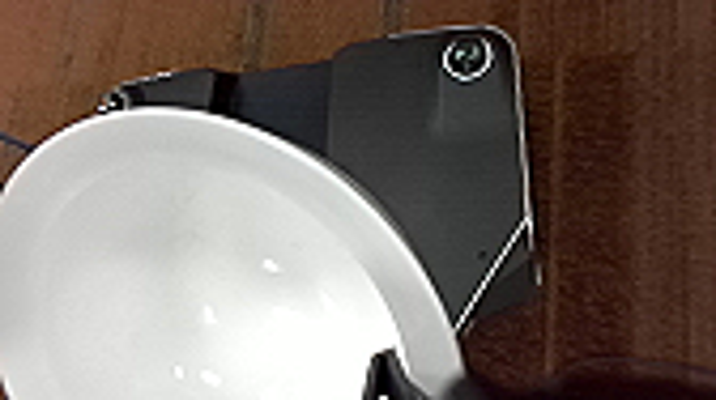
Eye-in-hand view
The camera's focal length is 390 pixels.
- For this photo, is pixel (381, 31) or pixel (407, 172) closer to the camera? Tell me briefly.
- Pixel (407, 172), I think.
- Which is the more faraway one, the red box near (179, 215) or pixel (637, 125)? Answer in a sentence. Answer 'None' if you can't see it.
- None
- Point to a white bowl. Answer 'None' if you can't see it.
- (193, 278)
